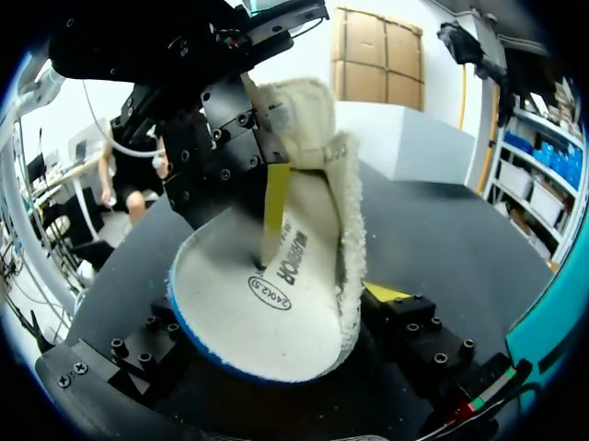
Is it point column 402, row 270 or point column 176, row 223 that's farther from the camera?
point column 176, row 223
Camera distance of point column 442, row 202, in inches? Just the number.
10.6
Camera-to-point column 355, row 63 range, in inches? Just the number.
40.9
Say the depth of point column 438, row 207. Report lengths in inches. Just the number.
9.9
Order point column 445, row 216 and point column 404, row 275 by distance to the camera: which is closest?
point column 404, row 275
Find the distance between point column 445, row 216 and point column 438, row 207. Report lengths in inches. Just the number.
1.1
